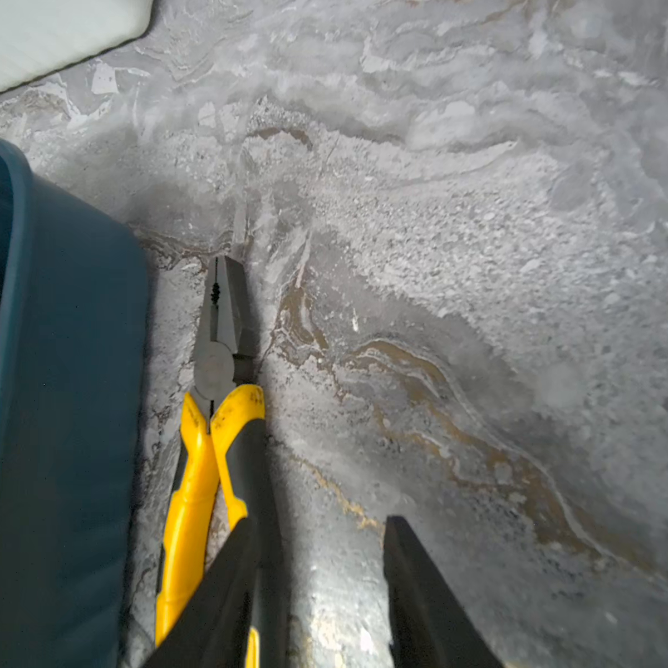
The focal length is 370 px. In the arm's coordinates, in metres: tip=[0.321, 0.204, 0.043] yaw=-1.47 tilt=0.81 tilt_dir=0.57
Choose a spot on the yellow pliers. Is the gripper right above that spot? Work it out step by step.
Yellow pliers: pixel (224, 411)
Going straight down, the gripper lands at: (370, 512)
Offset right in the image ≈ -0.049 m
Offset up in the image ≈ 0.031 m
Image right, in the arm's axes = (cos(yaw), sin(yaw)) = (cos(-1.47), sin(-1.47)) = (0.101, -0.995)
Image up, in the arm's axes = (-sin(yaw), cos(yaw)) = (0.995, 0.101)
Move = offset right * image right + offset up * image up = -0.049 * (0.101, -0.995) + 0.031 * (0.995, 0.101) = (0.026, 0.052) m
Target = tip + move = (0.321, 0.204) + (0.026, 0.052) = (0.347, 0.256) m
Distance to move = sqrt(0.026^2 + 0.052^2) = 0.058 m
Lined up (within 0.02 m)? 0.058 >= 0.02, so no
